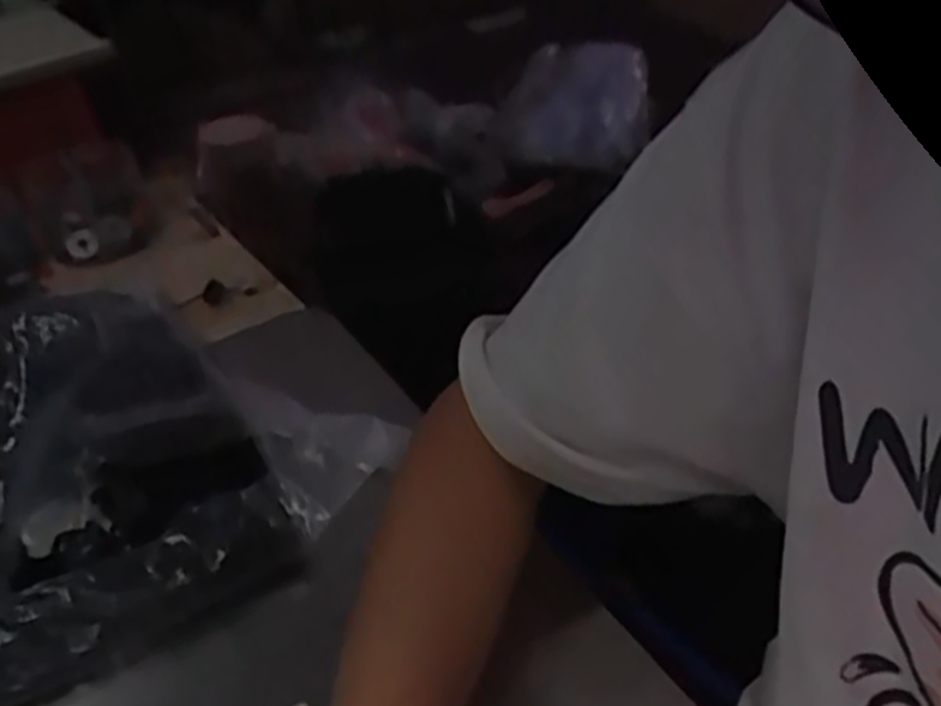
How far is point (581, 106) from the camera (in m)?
1.210
